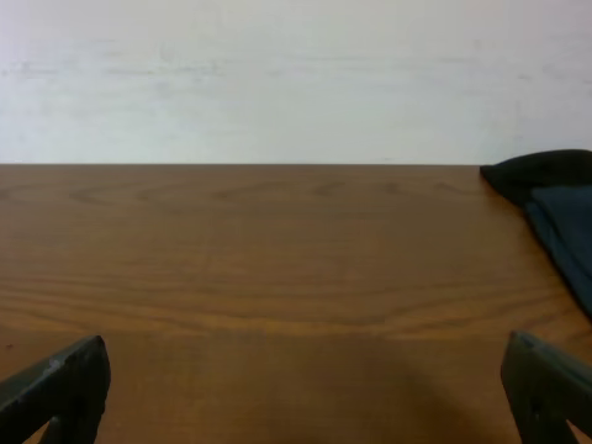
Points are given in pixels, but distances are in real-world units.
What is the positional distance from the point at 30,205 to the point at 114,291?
0.808ft

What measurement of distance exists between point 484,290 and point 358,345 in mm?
136

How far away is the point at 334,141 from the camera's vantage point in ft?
1.880

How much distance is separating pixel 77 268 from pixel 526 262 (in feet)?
1.469

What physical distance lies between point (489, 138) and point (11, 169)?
717 mm

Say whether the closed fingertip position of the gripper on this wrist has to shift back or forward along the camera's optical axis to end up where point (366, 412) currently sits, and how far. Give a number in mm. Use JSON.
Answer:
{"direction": "forward", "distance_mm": 166}

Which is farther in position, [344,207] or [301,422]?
[344,207]

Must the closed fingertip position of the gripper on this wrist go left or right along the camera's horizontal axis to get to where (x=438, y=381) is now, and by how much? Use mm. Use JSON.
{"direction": "right", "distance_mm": 99}

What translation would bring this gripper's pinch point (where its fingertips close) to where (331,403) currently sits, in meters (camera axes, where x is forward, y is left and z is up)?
(0.172, -0.022, -0.087)

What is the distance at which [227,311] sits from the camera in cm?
34.6

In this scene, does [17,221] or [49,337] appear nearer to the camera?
[49,337]

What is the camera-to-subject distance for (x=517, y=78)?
52.0 cm

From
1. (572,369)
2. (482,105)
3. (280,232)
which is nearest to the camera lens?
(572,369)

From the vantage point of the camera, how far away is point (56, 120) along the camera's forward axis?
58.1 cm

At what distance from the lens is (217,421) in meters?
0.258

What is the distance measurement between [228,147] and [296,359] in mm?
370

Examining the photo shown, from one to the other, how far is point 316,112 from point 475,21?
0.743 feet

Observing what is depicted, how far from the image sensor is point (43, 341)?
1.050 ft

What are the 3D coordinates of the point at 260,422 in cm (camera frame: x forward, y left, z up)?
(25.7, 2.2, -12.9)

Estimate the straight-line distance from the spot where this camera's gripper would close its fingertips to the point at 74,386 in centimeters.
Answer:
4.9

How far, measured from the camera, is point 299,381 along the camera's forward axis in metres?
0.283

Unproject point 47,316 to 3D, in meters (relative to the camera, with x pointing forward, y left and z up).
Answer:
(0.345, 0.213, -0.081)

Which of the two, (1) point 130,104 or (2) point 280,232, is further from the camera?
(1) point 130,104

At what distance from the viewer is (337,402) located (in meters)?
0.268

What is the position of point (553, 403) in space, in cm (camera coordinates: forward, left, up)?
(7.7, -5.0, -3.5)

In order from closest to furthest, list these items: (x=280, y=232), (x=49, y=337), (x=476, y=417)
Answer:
(x=476, y=417)
(x=49, y=337)
(x=280, y=232)

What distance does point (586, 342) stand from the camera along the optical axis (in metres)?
0.303
